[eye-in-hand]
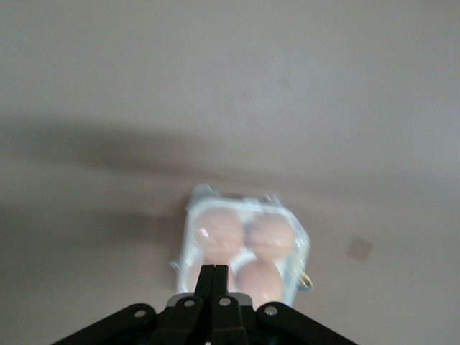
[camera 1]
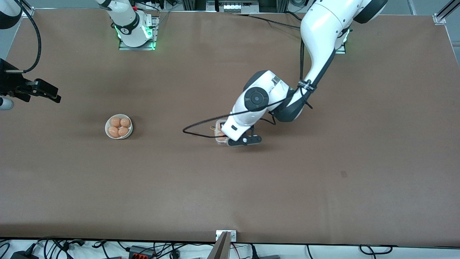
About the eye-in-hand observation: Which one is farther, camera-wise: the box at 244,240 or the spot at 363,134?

spot at 363,134

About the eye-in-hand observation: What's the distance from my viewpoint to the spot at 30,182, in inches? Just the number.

9.5

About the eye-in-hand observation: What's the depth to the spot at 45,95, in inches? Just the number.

9.0

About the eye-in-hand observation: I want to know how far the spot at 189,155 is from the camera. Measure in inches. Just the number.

10.3

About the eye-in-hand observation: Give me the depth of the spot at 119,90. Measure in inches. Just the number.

9.4

